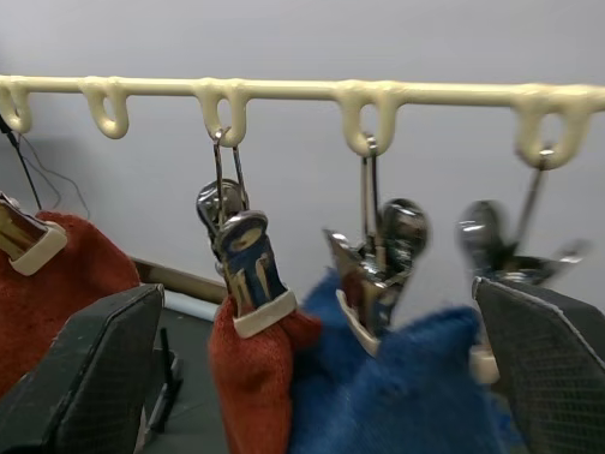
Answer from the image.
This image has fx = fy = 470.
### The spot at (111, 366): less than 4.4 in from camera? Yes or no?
yes

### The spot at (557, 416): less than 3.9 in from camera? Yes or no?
yes

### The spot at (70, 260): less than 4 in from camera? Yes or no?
no

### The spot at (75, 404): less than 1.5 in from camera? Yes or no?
no

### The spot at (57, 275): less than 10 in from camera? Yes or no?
yes

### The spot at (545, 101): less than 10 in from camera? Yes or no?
yes

